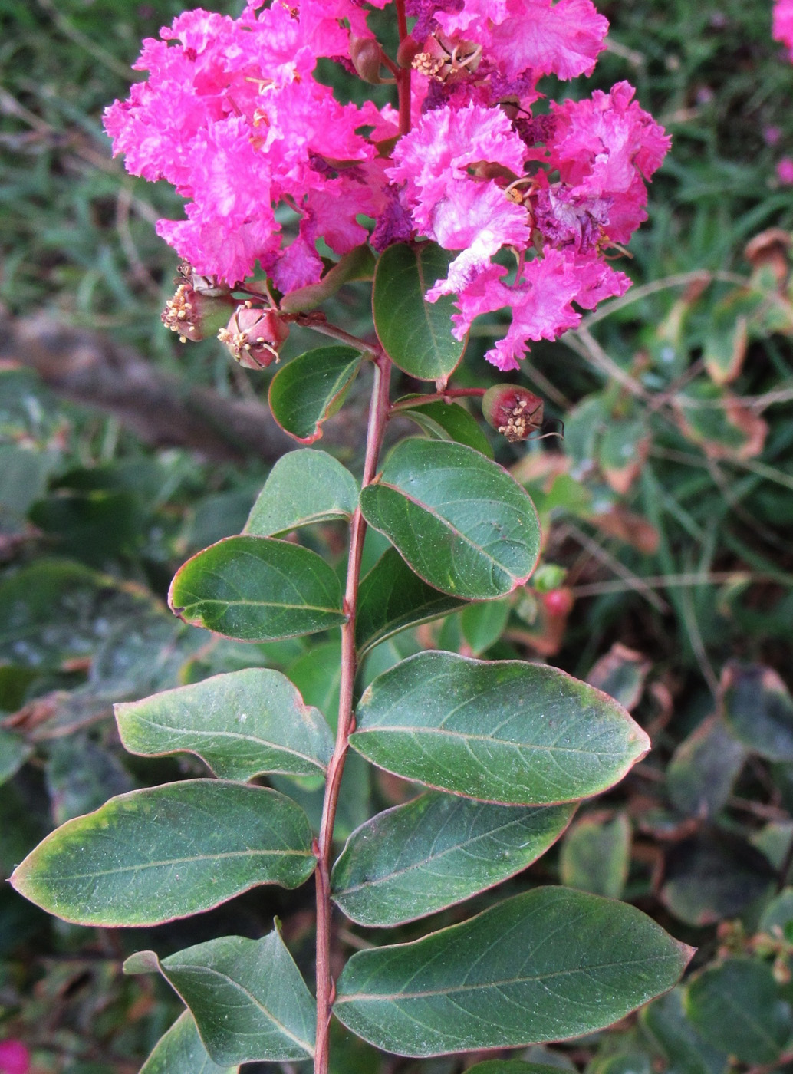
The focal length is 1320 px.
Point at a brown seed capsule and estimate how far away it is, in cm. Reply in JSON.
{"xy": [195, 313], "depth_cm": 21.4}
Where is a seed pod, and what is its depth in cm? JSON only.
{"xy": [255, 335], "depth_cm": 20.8}
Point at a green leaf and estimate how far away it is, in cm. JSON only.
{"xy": [511, 977], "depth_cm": 21.0}
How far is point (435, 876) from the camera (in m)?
0.21
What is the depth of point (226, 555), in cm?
21.6
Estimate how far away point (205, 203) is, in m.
0.20
